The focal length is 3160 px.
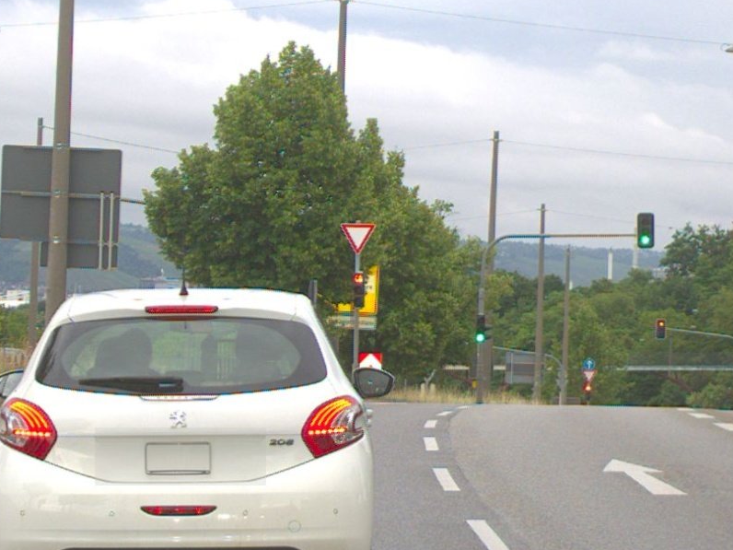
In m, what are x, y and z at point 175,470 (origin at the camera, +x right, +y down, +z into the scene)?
(-0.77, 0.78, 12.67)

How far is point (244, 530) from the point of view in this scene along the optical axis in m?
12.6

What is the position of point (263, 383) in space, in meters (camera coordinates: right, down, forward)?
(-0.42, 0.44, 12.81)

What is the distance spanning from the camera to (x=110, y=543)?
1261 centimetres

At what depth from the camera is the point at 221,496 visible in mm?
12554

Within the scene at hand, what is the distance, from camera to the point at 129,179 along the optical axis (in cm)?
6073

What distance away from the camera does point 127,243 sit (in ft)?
199

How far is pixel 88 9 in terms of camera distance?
2372 inches

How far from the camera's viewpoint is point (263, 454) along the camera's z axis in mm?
12728

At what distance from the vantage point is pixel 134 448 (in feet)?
41.6

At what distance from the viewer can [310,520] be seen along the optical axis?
1266cm

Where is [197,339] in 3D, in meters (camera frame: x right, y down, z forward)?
(-0.68, 0.26, 12.73)
